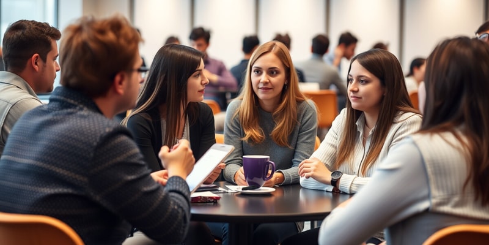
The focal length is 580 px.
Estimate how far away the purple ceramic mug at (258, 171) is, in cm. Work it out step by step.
Endpoints: (243, 168), (275, 168)
True size ≈ 10.9 cm
Size in pixels = 275 - 243 = 32 px
Distance = focal length · true size / size in pixels = 580 · 10.9 / 32 = 197.6 cm
